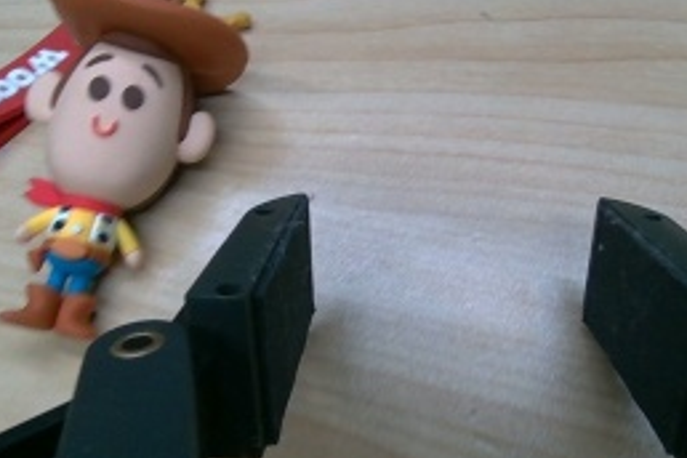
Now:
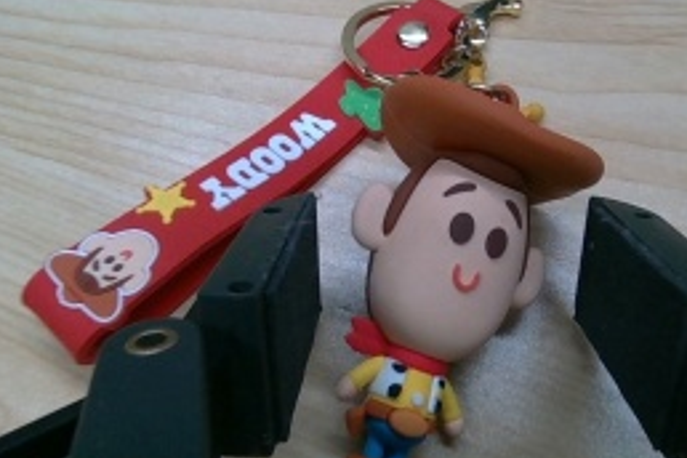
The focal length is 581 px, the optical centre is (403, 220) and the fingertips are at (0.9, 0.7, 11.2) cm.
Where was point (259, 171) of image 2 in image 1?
out of view
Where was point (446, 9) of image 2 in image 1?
out of view
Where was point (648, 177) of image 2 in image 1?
[339, 55]
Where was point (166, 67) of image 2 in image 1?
out of view
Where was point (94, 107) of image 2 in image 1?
out of view
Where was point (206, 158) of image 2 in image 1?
out of view
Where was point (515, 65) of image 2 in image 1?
out of view
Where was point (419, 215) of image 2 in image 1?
[70, 87]
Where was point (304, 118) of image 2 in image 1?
[42, 53]
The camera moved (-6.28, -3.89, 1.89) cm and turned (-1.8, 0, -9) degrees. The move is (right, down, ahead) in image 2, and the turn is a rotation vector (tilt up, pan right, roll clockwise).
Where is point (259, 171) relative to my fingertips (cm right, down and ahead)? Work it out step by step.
Same point in image 1: out of view, so can't triangulate
Estimated depth: about 11.8 cm
Right of the camera = (x - centre x) * depth / focal length = (259 - 403) * 11.8 / 581 = -2.9 cm
Down from the camera = (y - centre y) * depth / focal length = (171 - 220) * 11.8 / 581 = -1.0 cm
Offset = (right, down, depth) - fingertips = (-2.9, -1.0, 11.8) - (0.9, 0.7, 11.2) = (-3.8, -1.7, 0.6) cm
Between the fingers? maybe
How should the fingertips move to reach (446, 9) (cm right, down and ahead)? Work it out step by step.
Same point in image 1: out of view, so can't triangulate
Estimated depth: about 13.7 cm
Right of the camera = (x - centre x) * depth / focal length = (446 - 403) * 13.7 / 581 = 1.0 cm
Down from the camera = (y - centre y) * depth / focal length = (9 - 220) * 13.7 / 581 = -5.0 cm
Offset = (right, down, depth) - fingertips = (1.0, -5.0, 13.7) - (0.9, 0.7, 11.2) = (0.1, -5.7, 2.5) cm
Between the fingers? no
